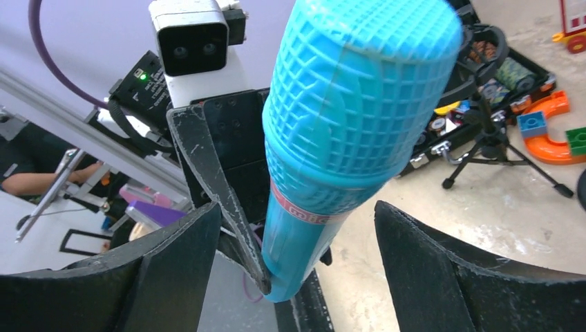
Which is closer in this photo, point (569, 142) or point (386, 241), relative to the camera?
point (386, 241)

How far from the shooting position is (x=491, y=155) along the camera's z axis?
42.0 cm

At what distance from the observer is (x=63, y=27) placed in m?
0.680

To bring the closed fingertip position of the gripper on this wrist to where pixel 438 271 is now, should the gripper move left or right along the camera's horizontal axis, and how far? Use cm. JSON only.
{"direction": "right", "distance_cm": 3.9}

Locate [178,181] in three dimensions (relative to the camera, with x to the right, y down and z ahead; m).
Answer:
(-0.373, 0.035, 0.931)

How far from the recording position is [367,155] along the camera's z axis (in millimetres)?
81

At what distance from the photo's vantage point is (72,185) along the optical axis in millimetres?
1226

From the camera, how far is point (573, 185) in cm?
40.3

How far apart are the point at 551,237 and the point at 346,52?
0.469 meters

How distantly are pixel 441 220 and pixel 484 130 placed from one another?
16.1 cm

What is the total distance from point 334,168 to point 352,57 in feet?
0.101

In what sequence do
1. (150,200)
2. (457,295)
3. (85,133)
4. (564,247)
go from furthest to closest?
(150,200) → (85,133) → (564,247) → (457,295)

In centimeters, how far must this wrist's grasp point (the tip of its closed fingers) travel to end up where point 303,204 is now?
4.8

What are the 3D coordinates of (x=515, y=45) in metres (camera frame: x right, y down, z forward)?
(0.433, -0.249, 0.592)

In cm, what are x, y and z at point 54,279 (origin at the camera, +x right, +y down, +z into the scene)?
(-3.9, 1.8, 4.8)

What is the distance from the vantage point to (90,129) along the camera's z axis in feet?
2.702

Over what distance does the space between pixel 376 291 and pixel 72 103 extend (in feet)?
2.862

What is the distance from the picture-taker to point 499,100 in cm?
50.0

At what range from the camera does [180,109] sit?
0.184 metres

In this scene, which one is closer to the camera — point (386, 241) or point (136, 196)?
point (386, 241)

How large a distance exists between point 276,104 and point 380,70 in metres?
0.031

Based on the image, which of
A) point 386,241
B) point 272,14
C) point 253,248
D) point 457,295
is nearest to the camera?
point 457,295

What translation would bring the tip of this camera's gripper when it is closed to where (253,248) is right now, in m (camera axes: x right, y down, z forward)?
(-0.023, 0.018, 0.020)

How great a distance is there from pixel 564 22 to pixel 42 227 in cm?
278.4

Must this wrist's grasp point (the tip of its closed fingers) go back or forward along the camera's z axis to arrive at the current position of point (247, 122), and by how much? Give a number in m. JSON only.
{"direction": "forward", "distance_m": 0.067}

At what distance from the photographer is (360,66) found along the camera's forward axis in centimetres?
6.7

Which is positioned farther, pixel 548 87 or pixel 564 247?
pixel 548 87
